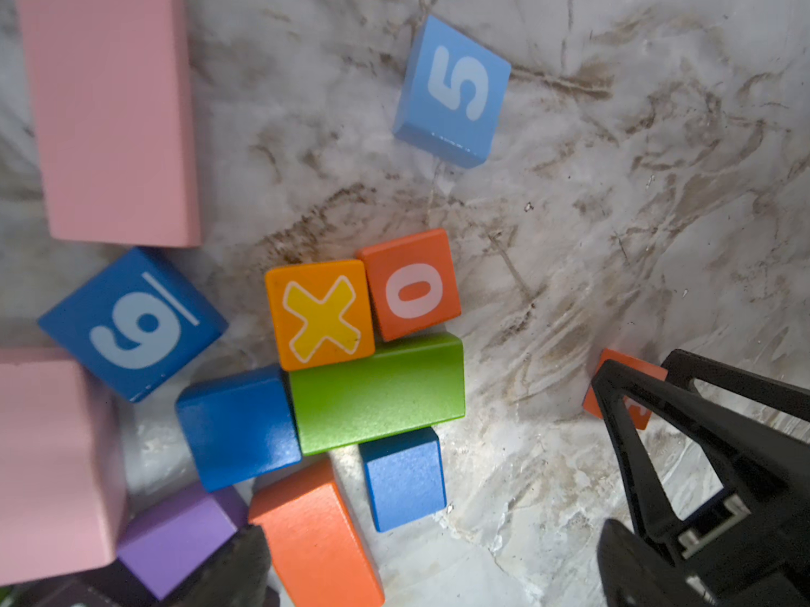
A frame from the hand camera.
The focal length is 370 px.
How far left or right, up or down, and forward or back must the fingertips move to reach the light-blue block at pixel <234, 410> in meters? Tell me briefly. 0.059 m left, 0.020 m up and 0.026 m forward, gripper frame.
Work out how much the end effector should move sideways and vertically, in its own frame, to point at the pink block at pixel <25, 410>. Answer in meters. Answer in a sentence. To center the pink block at pixel <25, 410> on the tool axis, the gripper moves 0.104 m left and 0.030 m up.
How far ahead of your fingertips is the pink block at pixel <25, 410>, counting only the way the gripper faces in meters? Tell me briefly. 0.013 m more.
